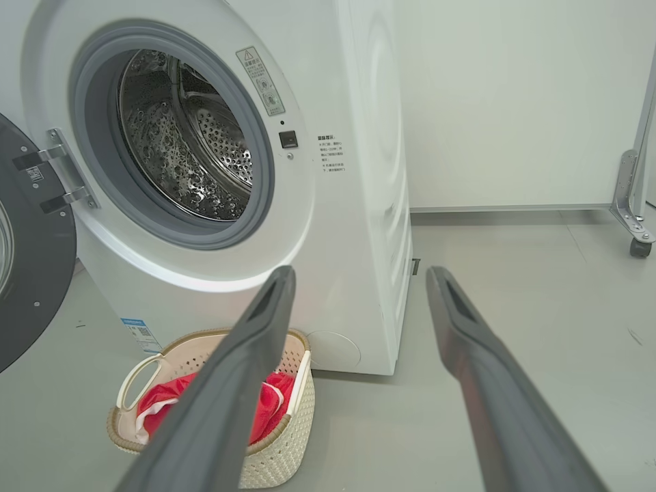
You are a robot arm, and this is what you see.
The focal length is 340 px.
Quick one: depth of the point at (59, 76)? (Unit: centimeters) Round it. 52cm.
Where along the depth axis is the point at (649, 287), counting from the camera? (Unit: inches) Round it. 29in.
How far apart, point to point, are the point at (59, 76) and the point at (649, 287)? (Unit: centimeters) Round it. 126cm.
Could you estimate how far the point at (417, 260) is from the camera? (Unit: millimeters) 1044mm.
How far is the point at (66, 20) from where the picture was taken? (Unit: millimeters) 467mm.
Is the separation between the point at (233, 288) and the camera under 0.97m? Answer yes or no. Yes.
